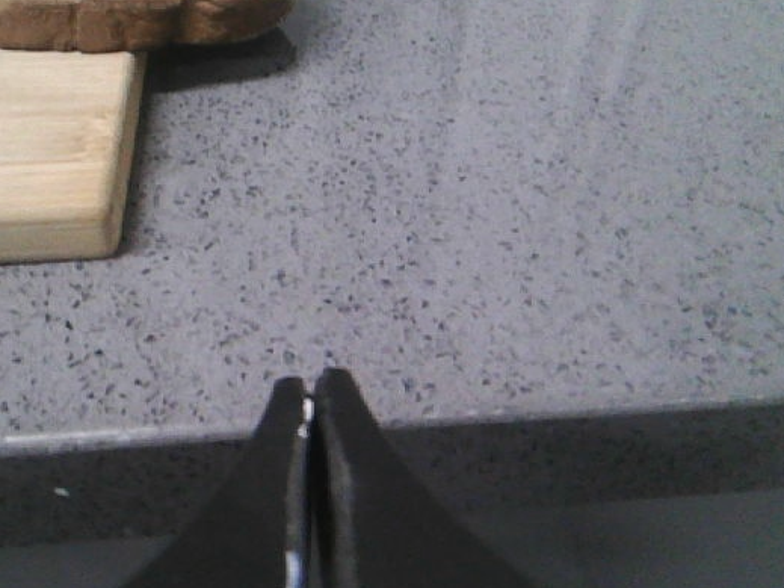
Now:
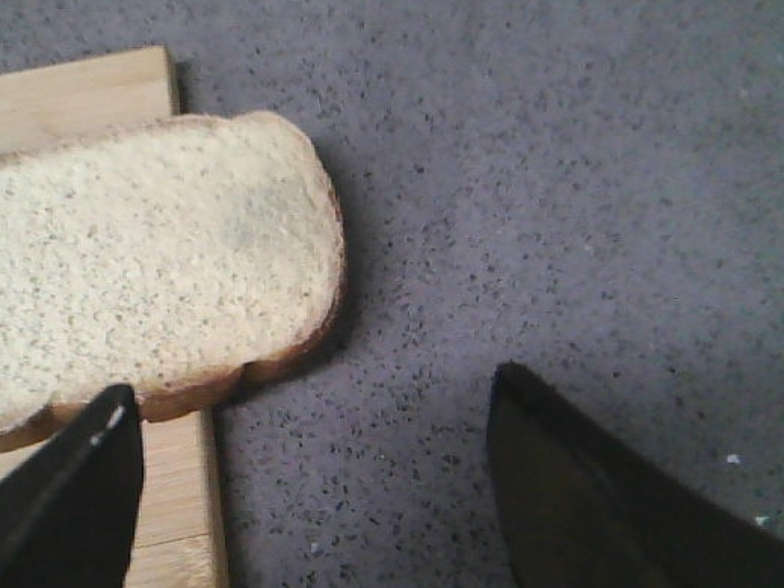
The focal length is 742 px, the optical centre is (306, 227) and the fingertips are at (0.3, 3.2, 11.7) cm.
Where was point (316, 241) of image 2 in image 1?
out of view
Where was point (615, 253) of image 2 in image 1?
[547, 38]
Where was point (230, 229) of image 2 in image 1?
out of view
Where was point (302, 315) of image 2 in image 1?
out of view
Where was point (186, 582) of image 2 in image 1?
[84, 138]
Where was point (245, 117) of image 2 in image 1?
out of view
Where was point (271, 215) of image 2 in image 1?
out of view
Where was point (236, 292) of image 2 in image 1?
out of view
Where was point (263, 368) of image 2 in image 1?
[201, 10]
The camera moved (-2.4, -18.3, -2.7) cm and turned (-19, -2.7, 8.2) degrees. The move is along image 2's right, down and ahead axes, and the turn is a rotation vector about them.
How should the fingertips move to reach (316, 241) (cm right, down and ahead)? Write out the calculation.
In image 1: out of view, so can't triangulate
Estimated depth ≈ 24.7 cm
Right of the camera = (x − centre x) × depth ÷ focal length = (316 − 306) × 24.7 ÷ 742 = 0.3 cm
Down from the camera = (y − centre y) × depth ÷ focal length = (241 − 227) × 24.7 ÷ 742 = 0.5 cm
From the fingertips = (right, down, depth) − fingertips = (0.3, 0.5, 24.7) − (0.3, 3.2, 11.7) = (0.0, -2.7, 13.0) cm
Between the fingers? no
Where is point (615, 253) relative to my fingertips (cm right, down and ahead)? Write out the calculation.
In image 1: (547, 38)
Lens distortion: small
Without the rotation = (547, 38) rotated by (19, 2.7, -8.2) degrees = (576, -311)
Disparity in y = -311 − 253 = -564 px
Pixels from centre = -311 − 227 = -538 px
Depth = (focal length × move down − pixels from centre × move ahead) ÷ disparity = (742 × (-18.3) − (-538) × (-2.7)) ÷ (-564) = (-13578.6 − 1452.6) ÷ (-564) = -15031.2 ÷ (-564) = 26.7 cm
Right of the camera = (x − centre x) × depth ÷ focal length = (615 − 306) × 26.7 ÷ 742 = 11.1 cm
Down from the camera = (y − centre y) × depth ÷ focal length = (253 − 227) × 26.7 ÷ 742 = 0.9 cm
From the fingertips = (right, down, depth) − fingertips = (11.1, 0.9, 26.7) − (0.3, 3.2, 11.7) = (10.8, -2.3, 15.0) cm
Between the fingers? no
